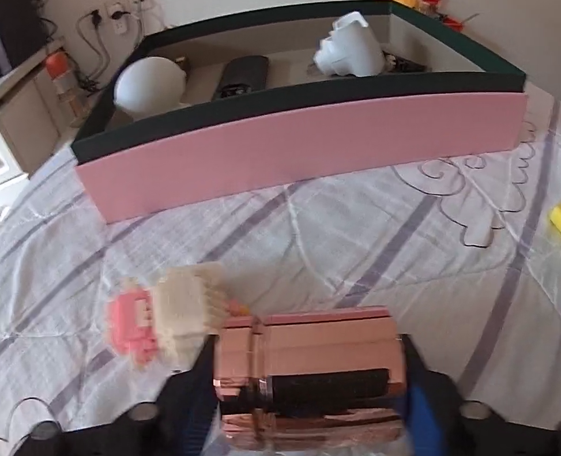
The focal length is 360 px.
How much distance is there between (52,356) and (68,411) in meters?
0.033

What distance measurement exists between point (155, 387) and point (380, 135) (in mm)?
172

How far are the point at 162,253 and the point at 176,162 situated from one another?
0.049 meters

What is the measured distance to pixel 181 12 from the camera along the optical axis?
1061 millimetres

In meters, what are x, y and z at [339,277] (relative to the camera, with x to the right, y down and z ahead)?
(0.026, 0.022, 0.156)

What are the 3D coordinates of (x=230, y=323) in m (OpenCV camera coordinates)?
(-0.015, 0.028, 0.103)

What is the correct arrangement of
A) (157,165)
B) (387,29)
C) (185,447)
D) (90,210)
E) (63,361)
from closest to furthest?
1. (185,447)
2. (63,361)
3. (157,165)
4. (90,210)
5. (387,29)

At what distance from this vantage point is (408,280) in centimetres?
14.9

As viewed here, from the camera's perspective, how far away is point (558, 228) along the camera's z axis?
0.496 ft

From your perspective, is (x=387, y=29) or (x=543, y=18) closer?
(x=387, y=29)

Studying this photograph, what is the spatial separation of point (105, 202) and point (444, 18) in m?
1.365

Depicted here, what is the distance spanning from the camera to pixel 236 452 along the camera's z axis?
10.7 cm

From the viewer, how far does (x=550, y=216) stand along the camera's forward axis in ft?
0.514

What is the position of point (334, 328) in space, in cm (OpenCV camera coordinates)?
(1.5, 2.8, 9.6)

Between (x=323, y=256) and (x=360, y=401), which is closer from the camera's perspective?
(x=360, y=401)

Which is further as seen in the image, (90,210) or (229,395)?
(90,210)

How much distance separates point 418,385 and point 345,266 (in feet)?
0.268

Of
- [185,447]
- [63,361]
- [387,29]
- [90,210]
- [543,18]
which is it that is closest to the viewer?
[185,447]

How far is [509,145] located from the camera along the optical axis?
206mm

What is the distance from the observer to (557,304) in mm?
125

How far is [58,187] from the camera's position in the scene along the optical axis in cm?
24.3

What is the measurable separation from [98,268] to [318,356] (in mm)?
143

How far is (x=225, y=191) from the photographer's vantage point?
204 millimetres
